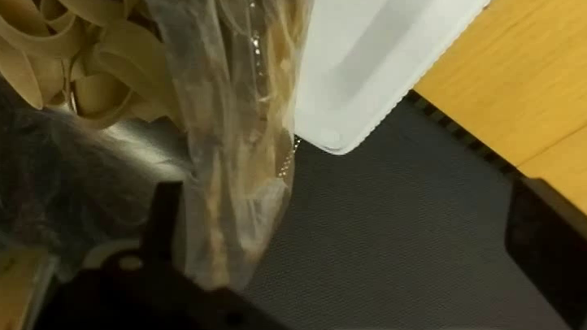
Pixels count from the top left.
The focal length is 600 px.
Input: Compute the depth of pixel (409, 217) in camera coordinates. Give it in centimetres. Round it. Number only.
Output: 52
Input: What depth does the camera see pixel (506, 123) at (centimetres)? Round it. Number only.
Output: 54
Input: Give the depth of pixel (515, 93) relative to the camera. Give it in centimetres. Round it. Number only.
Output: 52
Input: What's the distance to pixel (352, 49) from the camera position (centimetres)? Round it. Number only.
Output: 36
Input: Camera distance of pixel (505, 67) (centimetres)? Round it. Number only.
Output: 50
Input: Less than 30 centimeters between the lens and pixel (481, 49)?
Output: nope
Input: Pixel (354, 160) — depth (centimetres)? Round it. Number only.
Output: 51
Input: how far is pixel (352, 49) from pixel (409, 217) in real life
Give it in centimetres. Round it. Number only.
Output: 21
